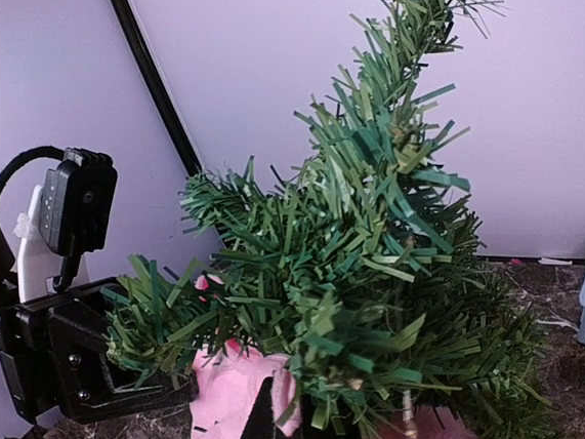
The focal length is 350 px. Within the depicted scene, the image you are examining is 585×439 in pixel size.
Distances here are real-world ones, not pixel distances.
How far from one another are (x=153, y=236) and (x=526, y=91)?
82.7 cm

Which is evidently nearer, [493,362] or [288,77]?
[493,362]

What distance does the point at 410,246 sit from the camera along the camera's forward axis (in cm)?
8.4

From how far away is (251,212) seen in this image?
0.384 ft

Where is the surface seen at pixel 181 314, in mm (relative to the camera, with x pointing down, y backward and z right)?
(27, -95, -32)

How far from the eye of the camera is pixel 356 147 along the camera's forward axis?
0.306 ft

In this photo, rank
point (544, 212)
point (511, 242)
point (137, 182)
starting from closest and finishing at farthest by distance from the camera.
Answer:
point (544, 212) < point (511, 242) < point (137, 182)

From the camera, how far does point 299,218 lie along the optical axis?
0.104 meters

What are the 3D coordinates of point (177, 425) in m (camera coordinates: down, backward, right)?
(0.336, -0.486, -0.185)

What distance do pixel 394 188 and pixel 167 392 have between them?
0.124 meters

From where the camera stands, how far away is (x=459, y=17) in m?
0.407

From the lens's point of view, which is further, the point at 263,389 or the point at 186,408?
the point at 186,408

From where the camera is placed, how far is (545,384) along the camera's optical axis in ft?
1.108

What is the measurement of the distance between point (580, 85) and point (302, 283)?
0.528 meters

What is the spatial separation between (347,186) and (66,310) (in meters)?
0.146

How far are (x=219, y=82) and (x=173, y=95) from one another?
0.172m

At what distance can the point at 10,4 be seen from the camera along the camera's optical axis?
1.557 ft

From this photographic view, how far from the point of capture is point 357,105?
0.099m

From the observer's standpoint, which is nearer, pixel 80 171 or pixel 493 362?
pixel 493 362

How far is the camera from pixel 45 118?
0.586 m

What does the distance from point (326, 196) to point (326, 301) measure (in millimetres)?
33

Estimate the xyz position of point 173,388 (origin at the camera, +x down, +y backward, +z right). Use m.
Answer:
(0.072, -0.133, -0.051)

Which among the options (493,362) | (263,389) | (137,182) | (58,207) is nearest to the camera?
(263,389)
